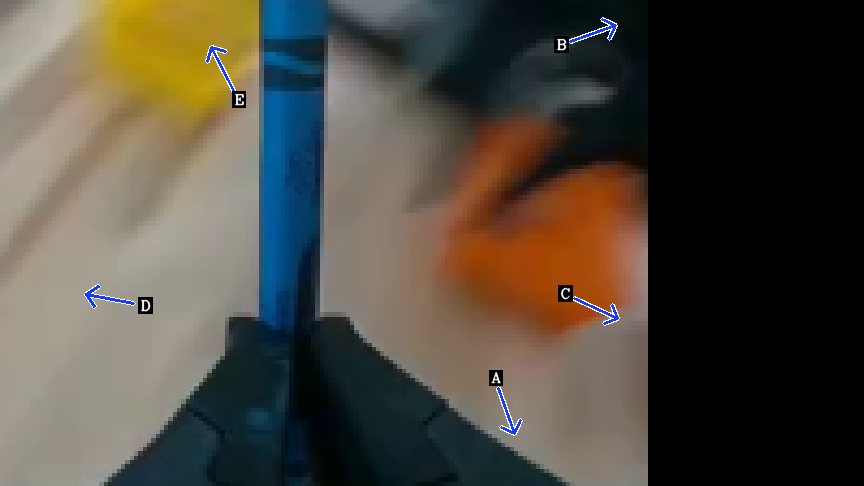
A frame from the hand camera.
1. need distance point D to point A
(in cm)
approx. 24.8 cm
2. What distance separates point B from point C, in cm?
approx. 32.7 cm
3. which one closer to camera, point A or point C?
point A
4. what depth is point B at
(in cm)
approx. 27.0 cm
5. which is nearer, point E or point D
point D
